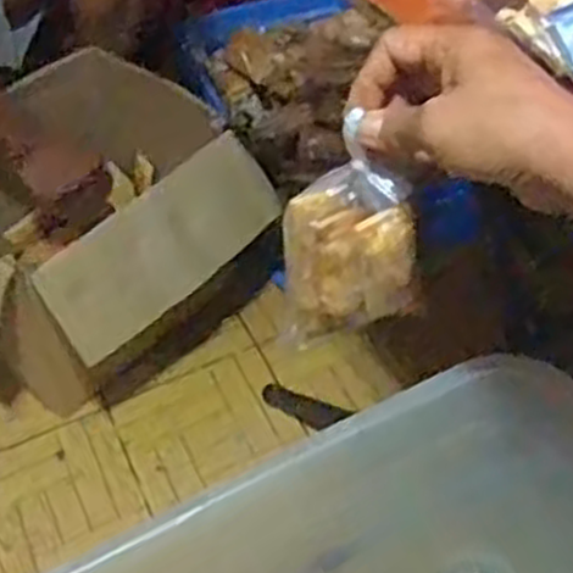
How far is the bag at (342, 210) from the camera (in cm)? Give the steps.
Opposite edges: (351, 108), (363, 326)
True size ~ 11.8 cm
Size in pixels = sqrt((363 - 351)**2 + (326 - 108)**2) = 218 px
Focal length ~ 980 px
Distance = focal length * true size / size in pixels = 980 * 11.8 / 218 = 53.0 cm
